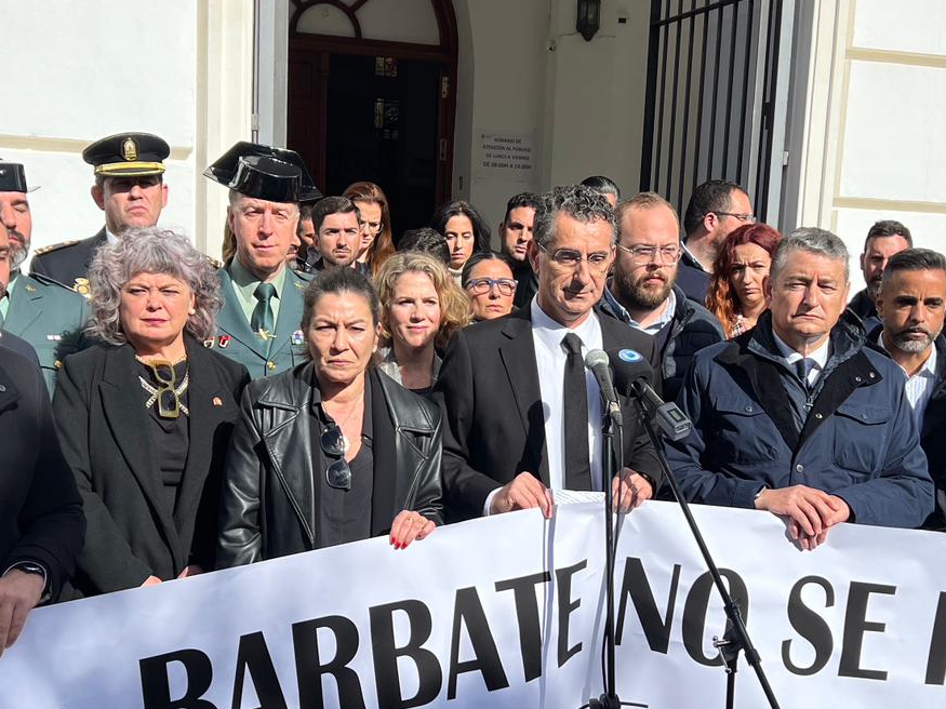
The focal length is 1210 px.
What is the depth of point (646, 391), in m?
2.771
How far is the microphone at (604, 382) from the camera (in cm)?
273.0
